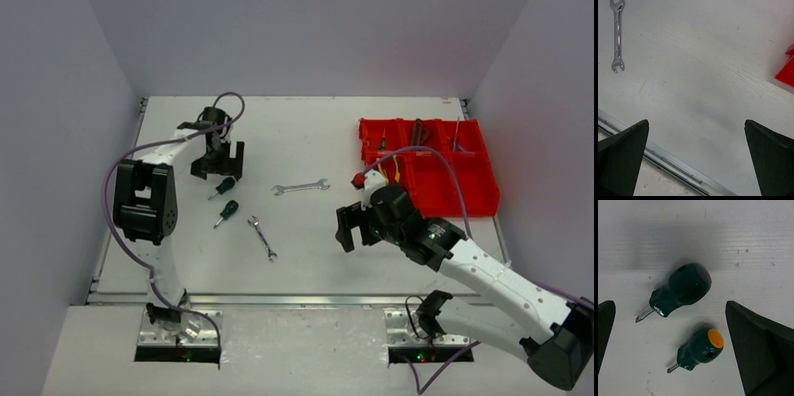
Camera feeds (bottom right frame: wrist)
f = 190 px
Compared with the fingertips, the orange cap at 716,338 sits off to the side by 4.6 cm right.
